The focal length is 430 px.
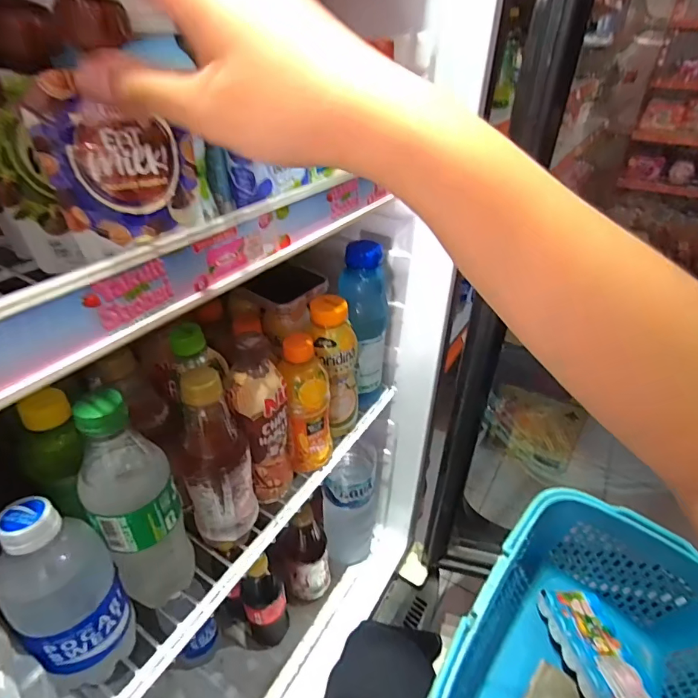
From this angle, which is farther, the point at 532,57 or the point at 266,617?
the point at 266,617

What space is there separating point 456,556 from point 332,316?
22.85 inches

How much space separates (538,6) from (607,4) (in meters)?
1.770

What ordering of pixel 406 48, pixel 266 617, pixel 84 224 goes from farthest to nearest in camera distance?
pixel 266 617
pixel 406 48
pixel 84 224

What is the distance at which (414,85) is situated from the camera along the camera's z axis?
0.167m

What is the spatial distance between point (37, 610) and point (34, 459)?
10.2cm

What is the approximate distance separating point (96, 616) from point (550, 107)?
0.513m

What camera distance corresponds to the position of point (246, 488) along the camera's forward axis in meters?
0.391

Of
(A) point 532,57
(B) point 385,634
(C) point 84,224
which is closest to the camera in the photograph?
(C) point 84,224

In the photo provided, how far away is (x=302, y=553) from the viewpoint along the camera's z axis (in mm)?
650

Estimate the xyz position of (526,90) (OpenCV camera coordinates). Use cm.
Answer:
(14.6, -21.2, 35.5)

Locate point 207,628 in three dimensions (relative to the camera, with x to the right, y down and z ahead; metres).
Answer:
(-0.207, 0.409, 0.635)

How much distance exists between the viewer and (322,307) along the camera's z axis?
0.452 m

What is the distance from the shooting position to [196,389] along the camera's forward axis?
326 mm

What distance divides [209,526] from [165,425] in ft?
0.330

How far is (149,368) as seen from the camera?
43.8 centimetres

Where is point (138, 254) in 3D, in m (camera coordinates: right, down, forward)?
(-0.101, -0.046, 0.209)

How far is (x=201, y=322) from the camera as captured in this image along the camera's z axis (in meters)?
0.477

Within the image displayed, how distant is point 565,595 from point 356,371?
19.46 inches

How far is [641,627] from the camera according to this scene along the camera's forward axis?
66.0 cm

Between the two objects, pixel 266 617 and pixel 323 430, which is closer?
pixel 323 430

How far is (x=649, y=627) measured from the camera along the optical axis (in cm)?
65.1
